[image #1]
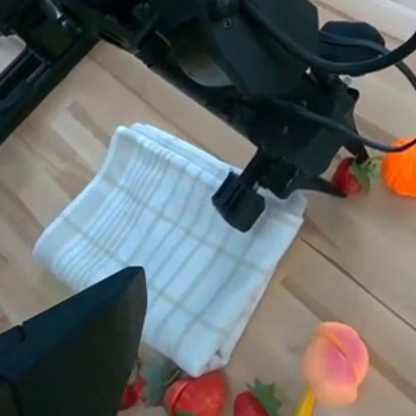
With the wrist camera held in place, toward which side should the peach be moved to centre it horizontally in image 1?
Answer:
left
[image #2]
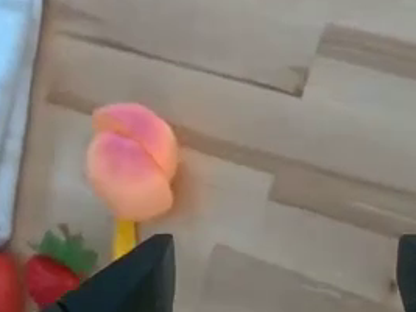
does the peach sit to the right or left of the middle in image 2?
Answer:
left
